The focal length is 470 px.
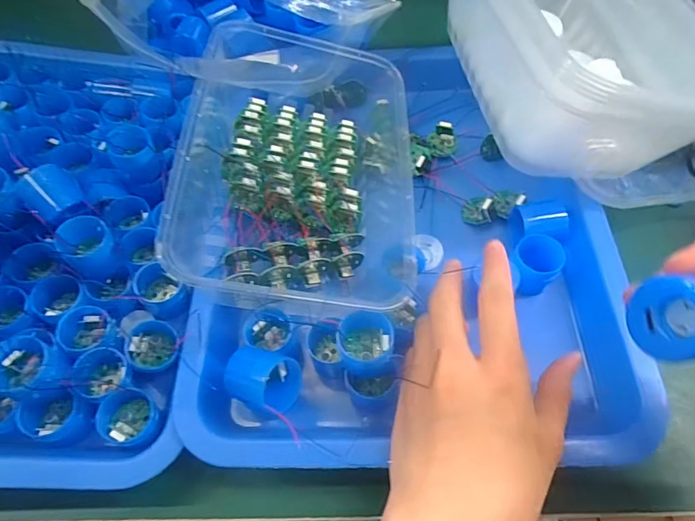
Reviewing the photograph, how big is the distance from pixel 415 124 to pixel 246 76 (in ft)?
0.465

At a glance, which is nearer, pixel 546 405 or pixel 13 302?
pixel 546 405

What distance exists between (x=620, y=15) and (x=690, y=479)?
1.022 ft

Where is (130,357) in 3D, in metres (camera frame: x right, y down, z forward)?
(-0.130, 0.058, 0.279)

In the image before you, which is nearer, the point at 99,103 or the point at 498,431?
the point at 498,431

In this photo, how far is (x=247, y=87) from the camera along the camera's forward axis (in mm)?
364

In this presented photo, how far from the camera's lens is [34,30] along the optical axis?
77.1 cm

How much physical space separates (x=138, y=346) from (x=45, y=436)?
0.065 meters

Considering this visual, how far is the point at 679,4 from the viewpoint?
1.000 feet

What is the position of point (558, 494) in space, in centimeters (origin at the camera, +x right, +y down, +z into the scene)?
(12.7, 14.1, 28.0)

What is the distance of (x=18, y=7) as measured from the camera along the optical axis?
0.746 meters

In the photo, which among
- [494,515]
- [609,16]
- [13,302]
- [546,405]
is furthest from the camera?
[609,16]

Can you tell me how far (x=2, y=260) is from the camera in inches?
11.44

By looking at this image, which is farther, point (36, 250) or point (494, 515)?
point (36, 250)

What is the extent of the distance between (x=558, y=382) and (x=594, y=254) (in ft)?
0.312

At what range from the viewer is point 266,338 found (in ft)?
0.957

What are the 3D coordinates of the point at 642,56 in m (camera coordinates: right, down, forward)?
(0.205, -0.141, 0.323)

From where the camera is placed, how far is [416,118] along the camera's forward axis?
391 millimetres

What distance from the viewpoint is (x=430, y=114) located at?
0.393 m

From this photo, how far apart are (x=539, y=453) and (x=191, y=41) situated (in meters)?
0.392

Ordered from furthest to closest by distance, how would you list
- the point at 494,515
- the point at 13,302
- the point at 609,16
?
1. the point at 609,16
2. the point at 13,302
3. the point at 494,515

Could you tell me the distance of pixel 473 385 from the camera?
20.6 cm

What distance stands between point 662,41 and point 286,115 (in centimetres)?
26.3
